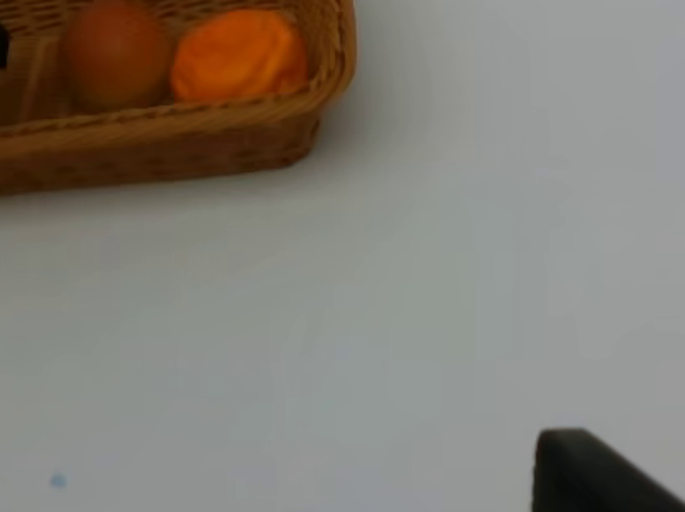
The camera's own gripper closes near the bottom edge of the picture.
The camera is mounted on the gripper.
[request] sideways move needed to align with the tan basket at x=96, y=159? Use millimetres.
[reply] left 71 mm
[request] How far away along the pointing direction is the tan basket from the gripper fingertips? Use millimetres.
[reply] ~396 mm
